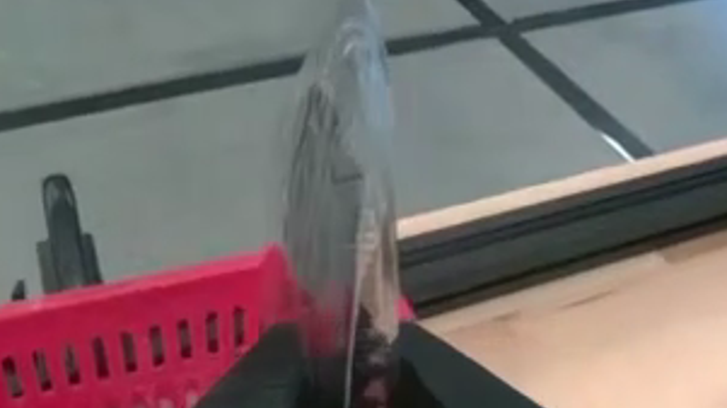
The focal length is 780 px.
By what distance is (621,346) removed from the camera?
257mm

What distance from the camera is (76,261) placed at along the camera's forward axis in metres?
0.205

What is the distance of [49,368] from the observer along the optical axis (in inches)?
6.95

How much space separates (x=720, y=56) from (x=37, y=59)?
179.6cm

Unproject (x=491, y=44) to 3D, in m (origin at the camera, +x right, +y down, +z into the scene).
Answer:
(0.333, -0.424, 2.142)

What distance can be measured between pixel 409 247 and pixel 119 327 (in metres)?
0.107

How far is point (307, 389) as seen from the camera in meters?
0.087

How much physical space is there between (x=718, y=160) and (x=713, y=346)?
0.275 feet

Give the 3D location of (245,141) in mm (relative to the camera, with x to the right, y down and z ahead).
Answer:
(-269, -140, 1738)

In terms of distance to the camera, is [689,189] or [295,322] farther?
[689,189]

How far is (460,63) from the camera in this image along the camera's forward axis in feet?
6.739

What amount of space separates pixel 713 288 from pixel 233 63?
1788mm

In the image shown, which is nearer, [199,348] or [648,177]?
[199,348]

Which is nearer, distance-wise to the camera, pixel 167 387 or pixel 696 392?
pixel 167 387

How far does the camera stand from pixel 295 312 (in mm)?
101

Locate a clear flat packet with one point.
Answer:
(336, 191)

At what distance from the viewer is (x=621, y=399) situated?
0.793 ft

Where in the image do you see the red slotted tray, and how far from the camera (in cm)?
(85, 380), 18.2 cm

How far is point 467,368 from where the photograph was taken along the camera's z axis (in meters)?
0.090
